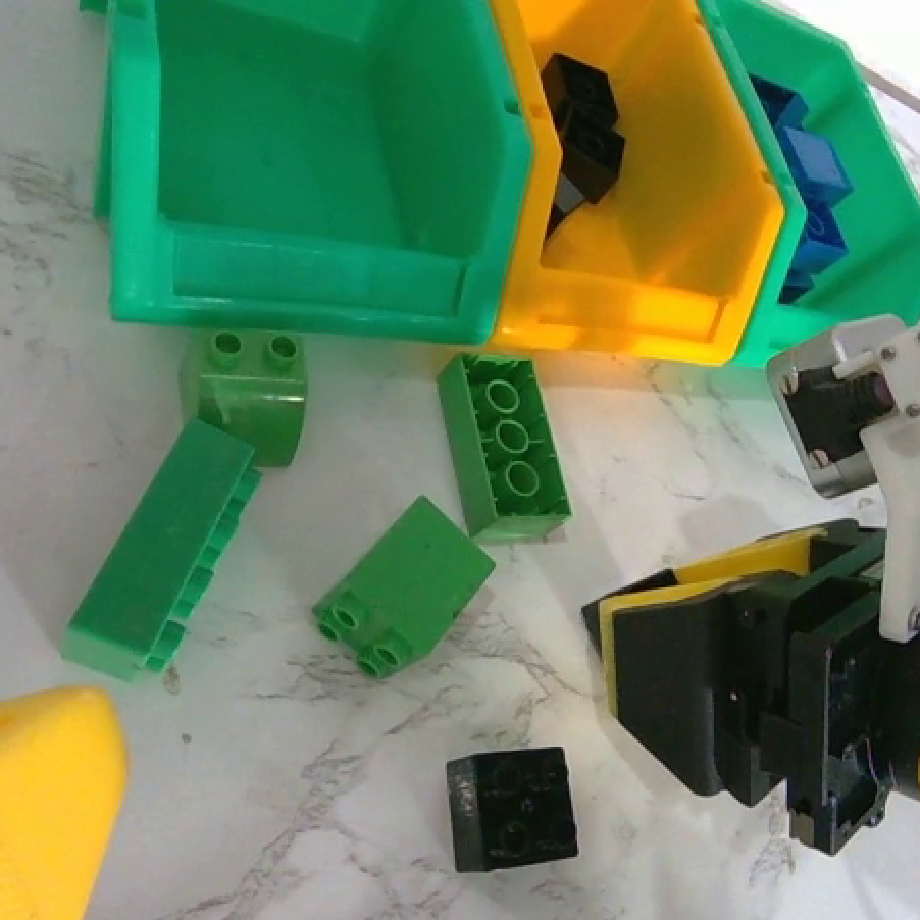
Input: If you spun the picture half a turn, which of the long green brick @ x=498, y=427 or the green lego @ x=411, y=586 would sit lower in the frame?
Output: The long green brick.
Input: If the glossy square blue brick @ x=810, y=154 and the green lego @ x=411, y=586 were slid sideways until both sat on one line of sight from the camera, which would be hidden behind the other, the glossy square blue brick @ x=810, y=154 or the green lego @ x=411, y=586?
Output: The glossy square blue brick.
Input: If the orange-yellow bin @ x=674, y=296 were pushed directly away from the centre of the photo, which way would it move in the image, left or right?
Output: Right.
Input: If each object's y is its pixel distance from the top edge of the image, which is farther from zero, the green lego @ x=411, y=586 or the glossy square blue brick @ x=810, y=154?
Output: The green lego.
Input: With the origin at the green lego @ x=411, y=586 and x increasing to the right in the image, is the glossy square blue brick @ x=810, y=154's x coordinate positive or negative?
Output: Positive.
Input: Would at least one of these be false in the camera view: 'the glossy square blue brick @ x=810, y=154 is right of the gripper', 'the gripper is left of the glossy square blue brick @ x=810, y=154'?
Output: No.
